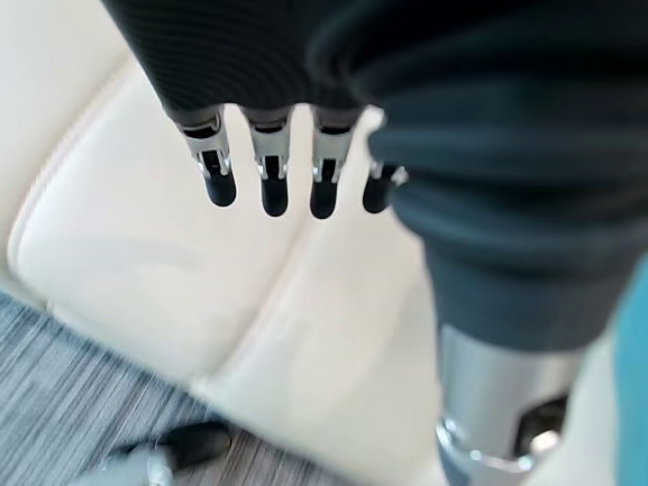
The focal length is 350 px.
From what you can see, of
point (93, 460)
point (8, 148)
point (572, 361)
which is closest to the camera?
point (572, 361)

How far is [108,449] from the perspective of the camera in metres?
0.517

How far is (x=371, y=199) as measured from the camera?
157 millimetres

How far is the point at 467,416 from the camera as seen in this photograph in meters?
0.073

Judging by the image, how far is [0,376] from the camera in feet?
1.643

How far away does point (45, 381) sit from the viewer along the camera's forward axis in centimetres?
51.8

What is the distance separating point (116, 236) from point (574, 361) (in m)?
0.283

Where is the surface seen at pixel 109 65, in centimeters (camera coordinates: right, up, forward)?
(-17.0, 14.0, 29.0)

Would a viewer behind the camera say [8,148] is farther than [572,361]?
Yes

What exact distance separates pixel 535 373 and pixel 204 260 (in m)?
0.253

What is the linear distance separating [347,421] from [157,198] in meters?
0.246

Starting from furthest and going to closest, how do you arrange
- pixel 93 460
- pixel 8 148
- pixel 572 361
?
pixel 93 460, pixel 8 148, pixel 572 361

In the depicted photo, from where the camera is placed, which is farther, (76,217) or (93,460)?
(93,460)

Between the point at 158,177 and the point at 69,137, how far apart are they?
0.064m

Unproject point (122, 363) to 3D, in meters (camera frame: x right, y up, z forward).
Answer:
(-0.327, -0.196, 0.565)

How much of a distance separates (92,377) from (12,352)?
114mm

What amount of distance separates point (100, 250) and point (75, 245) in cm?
1.7

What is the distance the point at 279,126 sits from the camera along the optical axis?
0.376ft

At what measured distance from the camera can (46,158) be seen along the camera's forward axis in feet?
0.838

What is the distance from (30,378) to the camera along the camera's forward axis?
0.513m

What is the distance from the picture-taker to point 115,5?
0.187 ft

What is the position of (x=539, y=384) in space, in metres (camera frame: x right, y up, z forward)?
(0.041, -0.027, 0.064)
